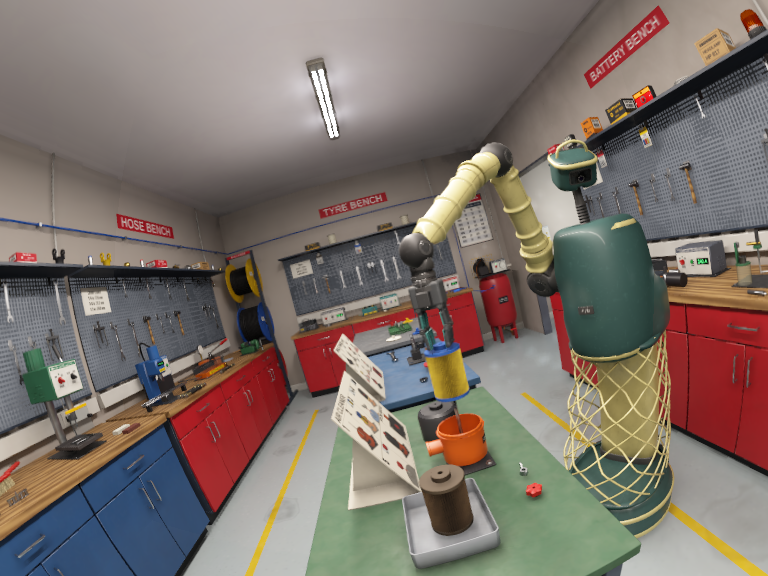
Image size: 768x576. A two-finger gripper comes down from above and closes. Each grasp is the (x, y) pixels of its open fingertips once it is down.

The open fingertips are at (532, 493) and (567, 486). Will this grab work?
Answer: No

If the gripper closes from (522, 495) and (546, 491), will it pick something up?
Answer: Yes

